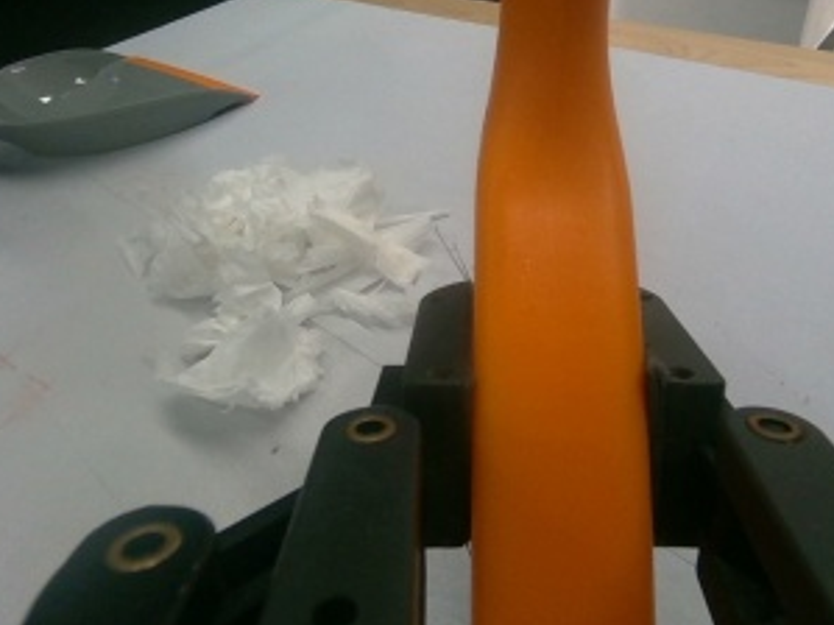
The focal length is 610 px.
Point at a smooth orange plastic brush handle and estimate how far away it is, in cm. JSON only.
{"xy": [562, 467], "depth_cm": 7.5}
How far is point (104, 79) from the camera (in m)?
0.468
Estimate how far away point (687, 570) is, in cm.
16.3
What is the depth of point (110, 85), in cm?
46.1
